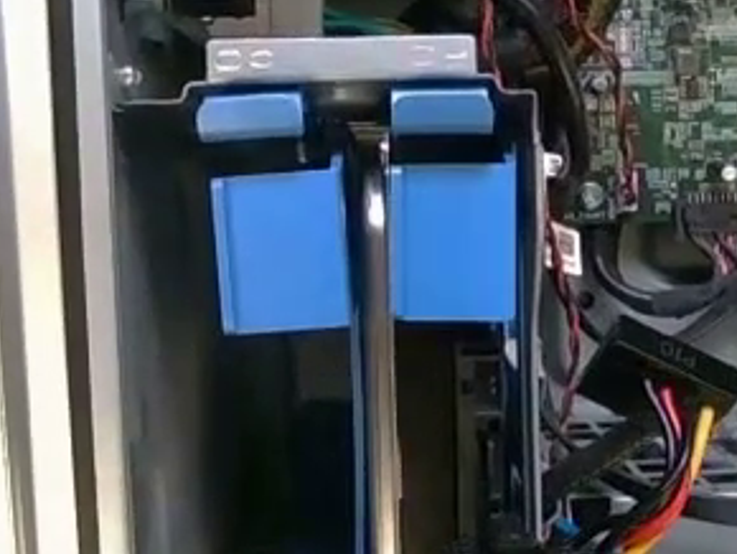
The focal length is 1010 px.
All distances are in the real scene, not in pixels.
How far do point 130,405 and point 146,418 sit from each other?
0.019m

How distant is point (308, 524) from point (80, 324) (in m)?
0.147

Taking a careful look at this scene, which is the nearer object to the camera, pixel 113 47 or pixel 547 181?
pixel 113 47

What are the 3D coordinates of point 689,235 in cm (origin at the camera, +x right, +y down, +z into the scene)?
(9.6, -1.3, 29.6)

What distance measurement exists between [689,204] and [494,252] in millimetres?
150

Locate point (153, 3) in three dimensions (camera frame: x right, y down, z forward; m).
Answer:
(-0.037, -0.047, 0.176)

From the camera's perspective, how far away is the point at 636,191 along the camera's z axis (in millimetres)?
298

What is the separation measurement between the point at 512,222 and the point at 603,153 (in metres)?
0.142

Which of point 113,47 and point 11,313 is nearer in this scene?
point 113,47

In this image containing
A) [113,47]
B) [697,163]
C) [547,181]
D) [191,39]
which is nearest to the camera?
[113,47]

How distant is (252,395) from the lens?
29.4cm

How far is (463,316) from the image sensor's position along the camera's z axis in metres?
0.167

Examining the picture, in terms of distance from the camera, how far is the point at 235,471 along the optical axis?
0.912ft

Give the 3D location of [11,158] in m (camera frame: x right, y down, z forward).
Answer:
(-0.110, -0.037, 0.320)

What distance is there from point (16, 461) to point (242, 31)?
0.185 metres

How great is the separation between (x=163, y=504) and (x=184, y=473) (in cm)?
1.7

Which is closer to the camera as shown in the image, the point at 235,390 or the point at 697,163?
the point at 235,390

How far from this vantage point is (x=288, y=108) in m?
0.162

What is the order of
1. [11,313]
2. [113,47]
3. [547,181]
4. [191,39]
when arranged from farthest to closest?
[11,313]
[547,181]
[191,39]
[113,47]

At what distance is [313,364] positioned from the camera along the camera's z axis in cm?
31.1

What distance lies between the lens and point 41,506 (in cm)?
32.5

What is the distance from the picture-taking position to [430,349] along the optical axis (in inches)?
6.82

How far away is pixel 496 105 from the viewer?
16.7 cm
